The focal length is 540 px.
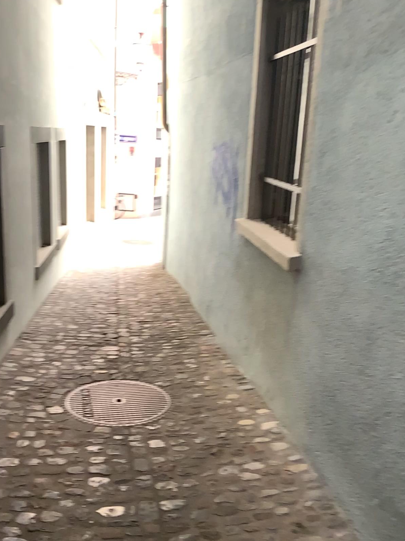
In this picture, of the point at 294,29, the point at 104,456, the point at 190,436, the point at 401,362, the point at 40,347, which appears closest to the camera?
the point at 401,362

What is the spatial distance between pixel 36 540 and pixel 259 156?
302 centimetres

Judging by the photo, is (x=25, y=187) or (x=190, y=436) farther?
(x=25, y=187)

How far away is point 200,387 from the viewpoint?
377 centimetres

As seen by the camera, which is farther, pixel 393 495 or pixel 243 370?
pixel 243 370

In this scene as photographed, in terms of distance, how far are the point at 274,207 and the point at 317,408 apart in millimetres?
1743

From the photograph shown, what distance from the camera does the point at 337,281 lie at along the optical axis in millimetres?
2519

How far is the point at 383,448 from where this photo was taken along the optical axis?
205cm

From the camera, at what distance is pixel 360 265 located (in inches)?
90.2

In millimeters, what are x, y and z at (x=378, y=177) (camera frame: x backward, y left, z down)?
(-2165, -698, -370)

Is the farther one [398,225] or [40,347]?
[40,347]

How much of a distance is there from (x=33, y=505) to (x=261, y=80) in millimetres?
3231

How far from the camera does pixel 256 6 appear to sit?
12.9 feet

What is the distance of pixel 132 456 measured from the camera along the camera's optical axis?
2.82m

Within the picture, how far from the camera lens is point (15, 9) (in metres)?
4.16

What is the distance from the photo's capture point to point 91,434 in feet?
9.95

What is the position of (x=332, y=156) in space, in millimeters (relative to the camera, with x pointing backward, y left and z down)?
(-2640, -631, -549)

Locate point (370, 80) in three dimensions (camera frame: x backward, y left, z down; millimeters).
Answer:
(-2250, -692, -779)

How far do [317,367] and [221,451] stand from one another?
27.6 inches

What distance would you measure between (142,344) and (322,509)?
2541 millimetres

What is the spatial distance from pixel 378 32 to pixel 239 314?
7.94 feet

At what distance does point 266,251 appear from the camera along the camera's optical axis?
3.19m

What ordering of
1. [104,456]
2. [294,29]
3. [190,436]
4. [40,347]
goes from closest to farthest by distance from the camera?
[104,456] < [190,436] < [294,29] < [40,347]
